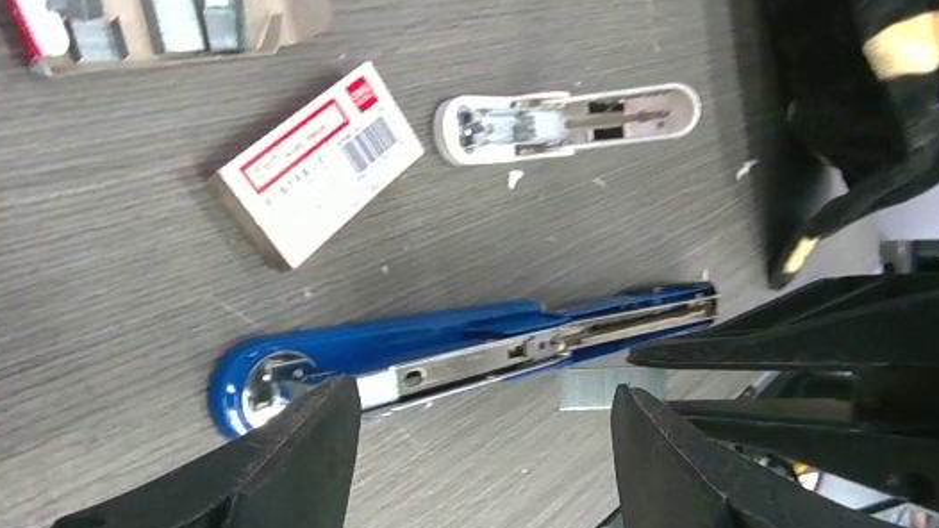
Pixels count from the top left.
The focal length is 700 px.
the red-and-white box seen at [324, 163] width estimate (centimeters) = 3.7
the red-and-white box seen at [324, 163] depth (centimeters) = 22.7
